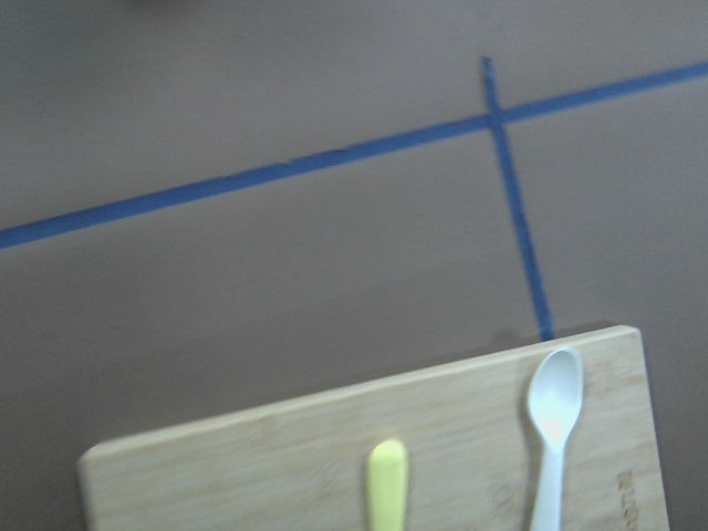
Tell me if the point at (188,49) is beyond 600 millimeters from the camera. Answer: no
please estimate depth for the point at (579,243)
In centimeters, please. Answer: around 33.2 centimeters
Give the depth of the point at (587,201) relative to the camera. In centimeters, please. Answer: around 33.3 centimeters
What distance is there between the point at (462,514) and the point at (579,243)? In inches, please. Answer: around 7.2 inches
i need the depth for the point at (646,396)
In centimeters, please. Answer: around 32.0 centimeters
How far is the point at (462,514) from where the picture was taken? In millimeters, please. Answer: around 301 millimeters
